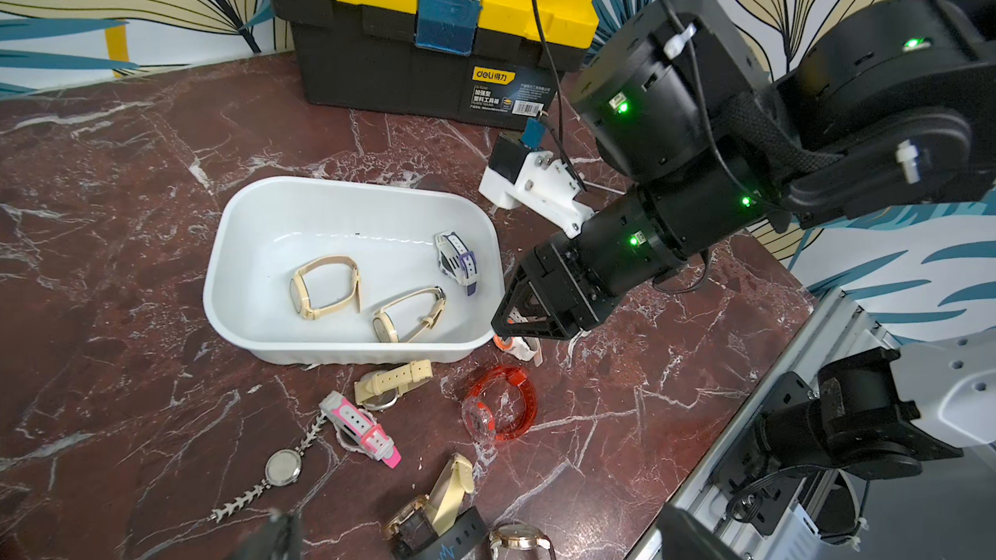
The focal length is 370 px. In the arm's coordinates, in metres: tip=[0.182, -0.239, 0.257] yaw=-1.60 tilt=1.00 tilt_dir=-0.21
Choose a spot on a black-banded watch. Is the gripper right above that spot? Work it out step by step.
Black-banded watch: at (437, 550)
Where the gripper would land: (403, 531)
Gap right in the picture ≈ 0.022 m
Gap up in the picture ≈ -0.010 m
Picture right, in the arm's axes = (cos(yaw), sin(yaw)) = (cos(-1.60), sin(-1.60)) = (-0.029, -1.000)
Picture up, in the arm's axes = (-sin(yaw), cos(yaw)) = (1.000, -0.029)
Move = gap right × picture right + gap up × picture up = 0.022 × (-0.029, -1.000) + (-0.010) × (1.000, -0.029) = (-0.011, -0.022) m
Target = tip + move = (0.182, -0.239) + (-0.011, -0.022) = (0.171, -0.261) m
Length of the move = √((-0.011)² + (-0.022)²) = 0.025 m
Lined up (within 0.02 m)? 0.025 ≥ 0.02, so no
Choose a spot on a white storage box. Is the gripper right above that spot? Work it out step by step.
White storage box: at (223, 243)
Where the gripper would land: (403, 531)
Gap right in the picture ≈ -0.171 m
Gap up in the picture ≈ 0.202 m
Picture right, in the arm's axes = (cos(yaw), sin(yaw)) = (cos(-1.60), sin(-1.60)) = (-0.029, -1.000)
Picture up, in the arm's axes = (-sin(yaw), cos(yaw)) = (1.000, -0.029)
Move = gap right × picture right + gap up × picture up = -0.171 × (-0.029, -1.000) + 0.202 × (1.000, -0.029) = (0.207, 0.165) m
Target = tip + move = (0.182, -0.239) + (0.207, 0.165) = (0.389, -0.074) m
Length of the move = √(0.207² + 0.165²) = 0.265 m
Lined up (within 0.02 m)? 0.265 ≥ 0.02, so no
